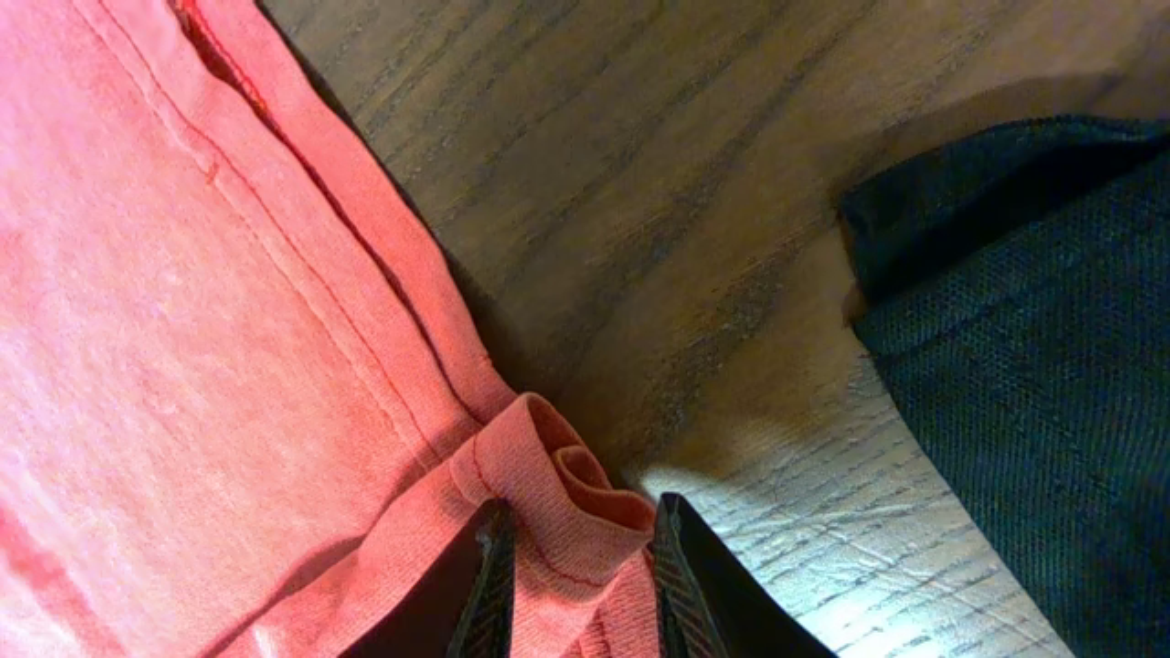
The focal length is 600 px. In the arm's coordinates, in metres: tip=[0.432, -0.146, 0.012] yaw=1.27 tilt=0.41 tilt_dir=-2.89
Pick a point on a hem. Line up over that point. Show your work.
Hem: pixel (547, 477)
Spot straight below the gripper: (586, 528)
Error right in the image ≈ -0.007 m
Error up in the image ≈ 0.008 m
Image right, in the arm's axes = (cos(yaw), sin(yaw)) = (cos(1.27), sin(1.27)) = (0.296, 0.955)
Image up, in the arm's axes = (-sin(yaw), cos(yaw)) = (-0.955, 0.296)
Move = error right × image right + error up × image up = -0.007 × (0.296, 0.955) + 0.008 × (-0.955, 0.296) = (-0.010, -0.004) m
New position = tip + move = (0.432, -0.146) + (-0.010, -0.004) = (0.422, -0.150) m
Distance to move = √((-0.010)² + (-0.004)²) = 0.011 m
Lined up to begin with (within 0.02 m)? 0.011 < 0.02, so yes
